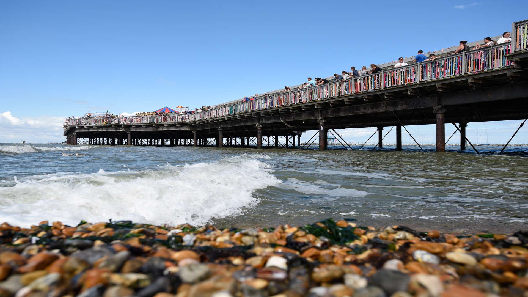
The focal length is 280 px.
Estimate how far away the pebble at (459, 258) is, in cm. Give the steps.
Edges: (445, 255), (477, 261)
True size: about 25.2 cm
Apparent size = sqrt((477 - 445)^2 + (261 - 255)^2) = 33 px
Distance from the camera = focal length * true size / apparent size = 280 * 25.2 / 33 = 213.8 cm
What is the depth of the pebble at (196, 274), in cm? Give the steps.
Edges: (178, 275), (210, 270)
True size: about 20.7 cm
Apparent size = sqrt((210 - 178)^2 + (275 - 270)^2) = 32 px
Distance from the camera = focal length * true size / apparent size = 280 * 20.7 / 32 = 181.1 cm
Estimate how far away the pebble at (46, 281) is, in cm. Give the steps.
Edges: (29, 287), (60, 274)
True size: about 19.2 cm
Apparent size = sqrt((60 - 29)^2 + (287 - 274)^2) = 34 px
Distance from the camera = focal length * true size / apparent size = 280 * 19.2 / 34 = 158.1 cm
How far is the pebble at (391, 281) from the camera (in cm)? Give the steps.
Edges: (368, 278), (408, 285)
True size: about 24.6 cm
Apparent size = sqrt((408 - 368)^2 + (285 - 278)^2) = 41 px
Distance from the camera = focal length * true size / apparent size = 280 * 24.6 / 41 = 168.0 cm
